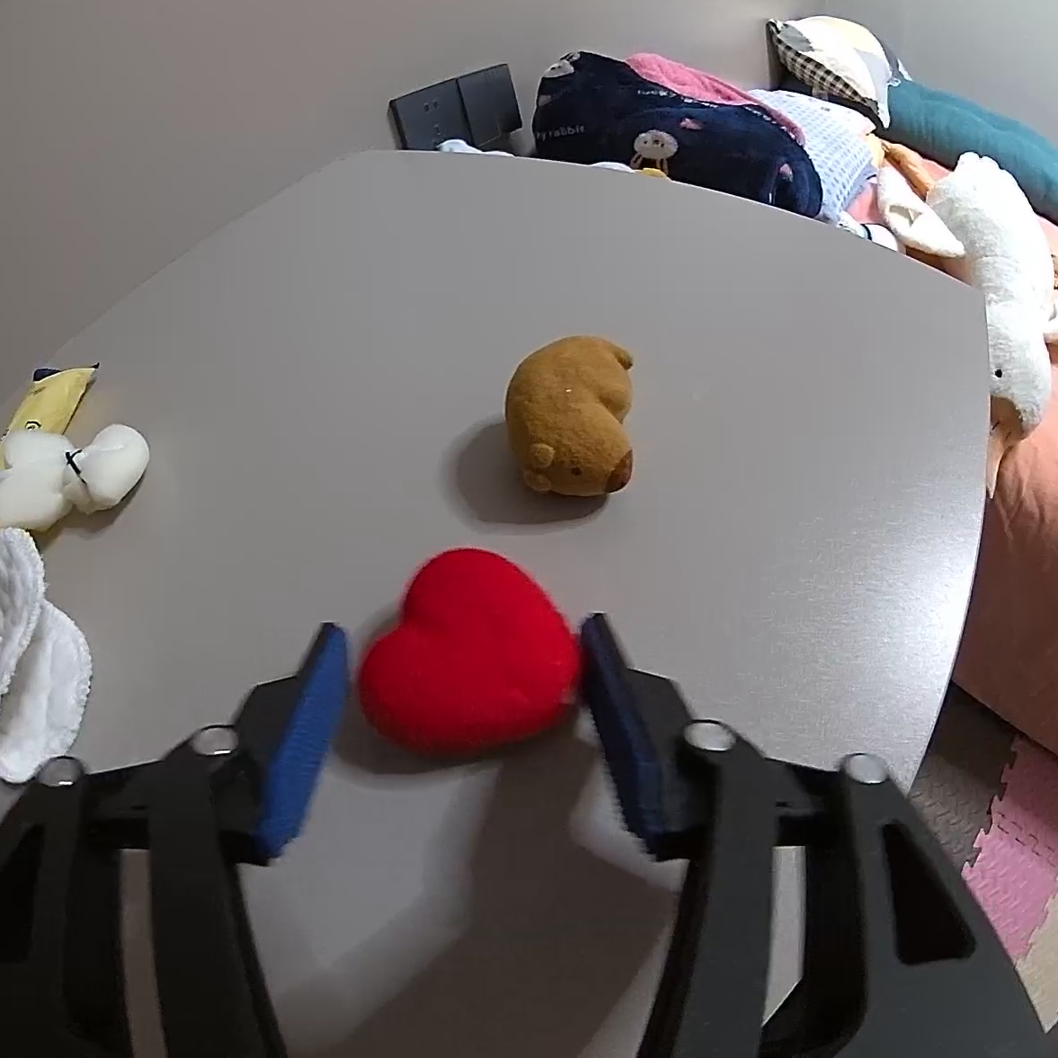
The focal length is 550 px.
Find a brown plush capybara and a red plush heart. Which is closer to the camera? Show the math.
Brown plush capybara: pixel (573, 424), depth ≈ 13.9 cm
Red plush heart: pixel (469, 653), depth ≈ 10.8 cm
Depths: 10.8 < 13.9
Closer to the camera: red plush heart
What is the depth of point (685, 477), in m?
0.15
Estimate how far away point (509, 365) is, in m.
0.20
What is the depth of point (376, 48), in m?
0.38
